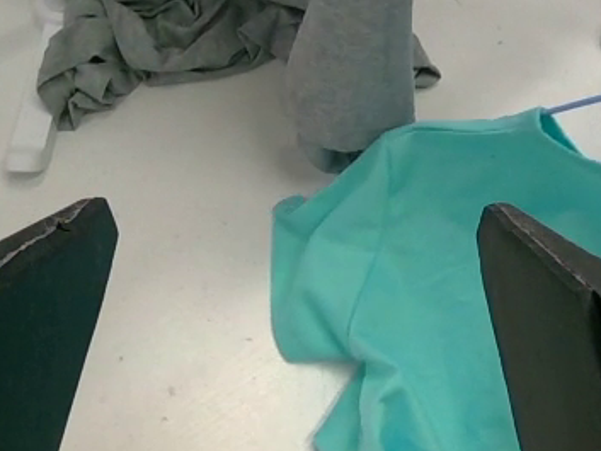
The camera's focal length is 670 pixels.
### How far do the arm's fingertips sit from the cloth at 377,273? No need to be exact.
~375 millimetres

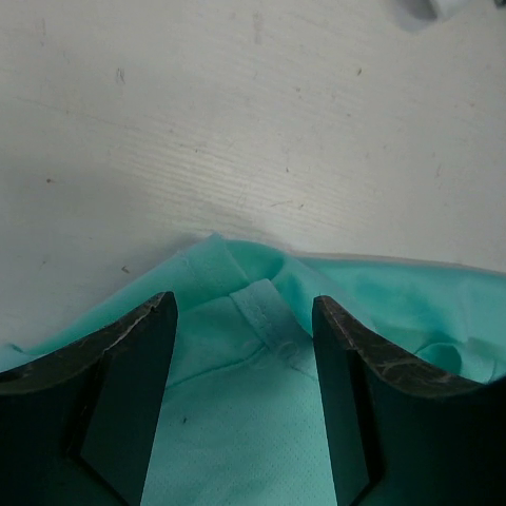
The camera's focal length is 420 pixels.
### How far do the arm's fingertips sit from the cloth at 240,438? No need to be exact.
~59 millimetres

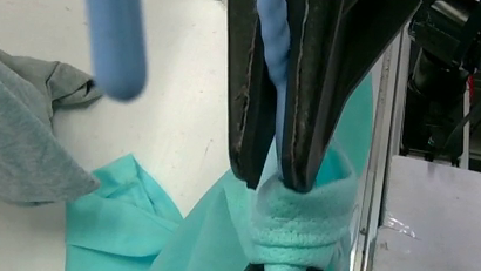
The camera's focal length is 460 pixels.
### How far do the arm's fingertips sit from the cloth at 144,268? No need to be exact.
~336 millimetres

